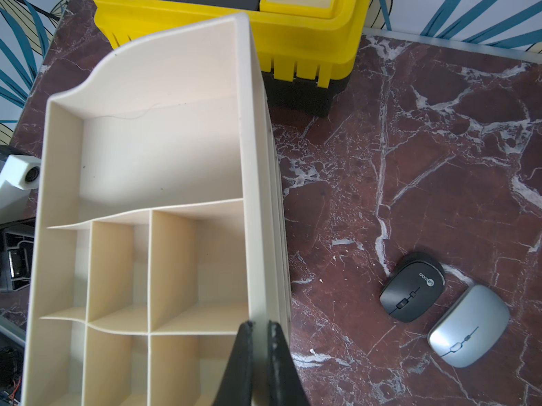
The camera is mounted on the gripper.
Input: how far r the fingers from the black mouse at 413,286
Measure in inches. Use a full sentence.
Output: The separation between the fingertips and the black mouse at 413,286 measures 12.6 inches.
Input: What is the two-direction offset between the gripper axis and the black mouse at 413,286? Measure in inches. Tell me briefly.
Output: Go 8.5 inches to the right and 6.1 inches down.
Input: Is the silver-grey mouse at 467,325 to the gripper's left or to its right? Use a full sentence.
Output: Compared with the jaws, the silver-grey mouse at 467,325 is off to the right.
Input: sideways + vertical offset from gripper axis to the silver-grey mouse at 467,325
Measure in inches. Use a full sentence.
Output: It's 11.0 inches to the right and 7.5 inches down in the gripper's frame.
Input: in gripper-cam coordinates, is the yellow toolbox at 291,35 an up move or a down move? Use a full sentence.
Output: In the camera picture, the jaws need to travel toward the yellow toolbox by going up.
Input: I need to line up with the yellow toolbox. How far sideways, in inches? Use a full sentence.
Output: With respect to the gripper tips, the lateral displacement of the yellow toolbox is 1.3 inches to the right.
